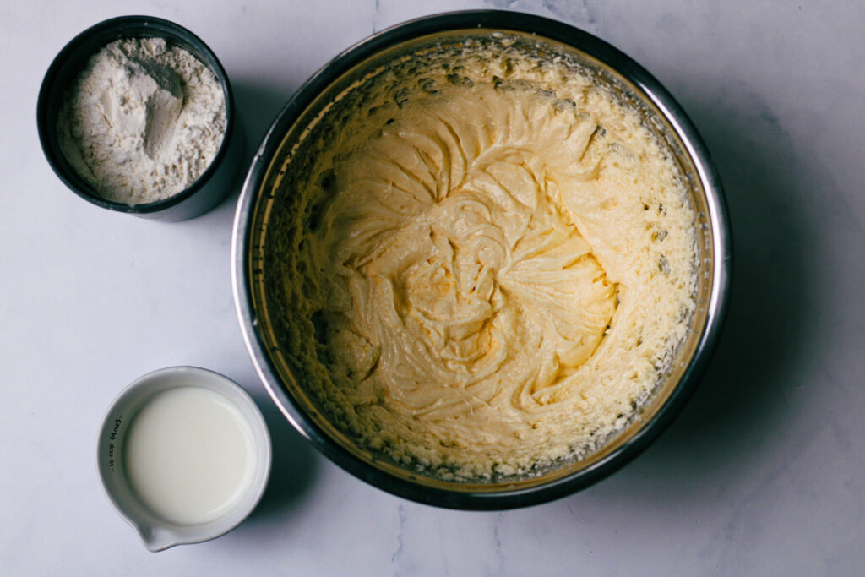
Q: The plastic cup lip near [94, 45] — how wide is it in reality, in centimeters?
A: Something like 9.8 cm.
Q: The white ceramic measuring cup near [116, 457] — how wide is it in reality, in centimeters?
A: Something like 9.0 cm.
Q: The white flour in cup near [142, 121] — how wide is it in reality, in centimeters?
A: Something like 8.1 cm.
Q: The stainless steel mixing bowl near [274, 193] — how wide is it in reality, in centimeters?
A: Something like 23.0 cm.
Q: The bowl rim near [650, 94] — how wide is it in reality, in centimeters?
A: Something like 22.8 cm.
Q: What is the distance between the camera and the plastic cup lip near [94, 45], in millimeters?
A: 444 mm or so.
